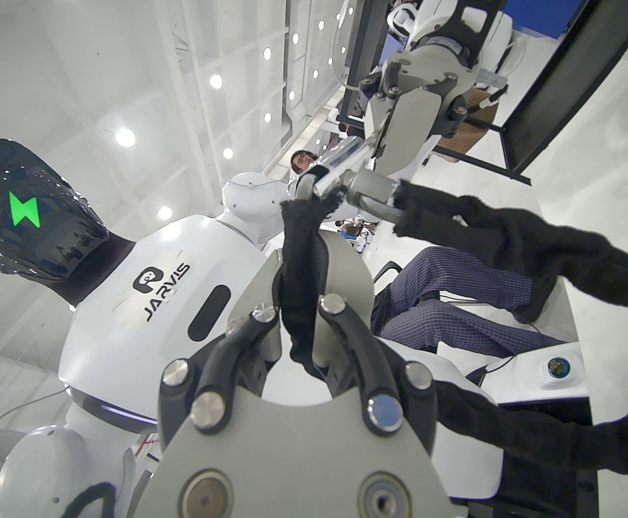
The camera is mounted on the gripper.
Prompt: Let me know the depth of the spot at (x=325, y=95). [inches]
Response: It's 307.7 in away.

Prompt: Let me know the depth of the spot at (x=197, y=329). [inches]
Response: It's 10.4 in away.

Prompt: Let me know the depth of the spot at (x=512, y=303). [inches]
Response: It's 38.0 in away.

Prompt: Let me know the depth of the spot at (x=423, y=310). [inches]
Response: It's 35.4 in away.

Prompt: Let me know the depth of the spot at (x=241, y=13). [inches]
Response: It's 157.3 in away.

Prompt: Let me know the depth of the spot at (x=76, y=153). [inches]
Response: It's 115.8 in away.

